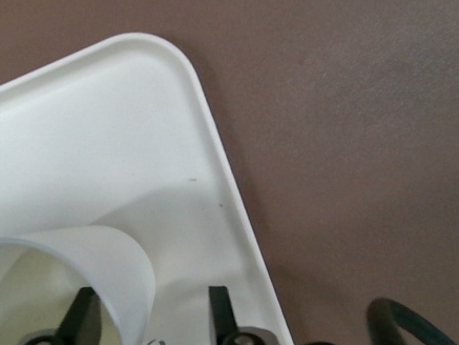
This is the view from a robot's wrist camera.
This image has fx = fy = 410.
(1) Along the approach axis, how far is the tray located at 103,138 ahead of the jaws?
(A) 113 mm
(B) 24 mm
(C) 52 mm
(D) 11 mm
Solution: C
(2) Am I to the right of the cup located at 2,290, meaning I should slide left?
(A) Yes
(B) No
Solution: A
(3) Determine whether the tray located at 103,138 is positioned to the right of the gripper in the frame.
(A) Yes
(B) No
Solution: B
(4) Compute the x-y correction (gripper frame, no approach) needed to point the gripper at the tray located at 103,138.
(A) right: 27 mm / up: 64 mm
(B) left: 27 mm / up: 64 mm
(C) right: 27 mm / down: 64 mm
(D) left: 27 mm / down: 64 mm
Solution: B
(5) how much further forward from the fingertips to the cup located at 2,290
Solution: 17 mm
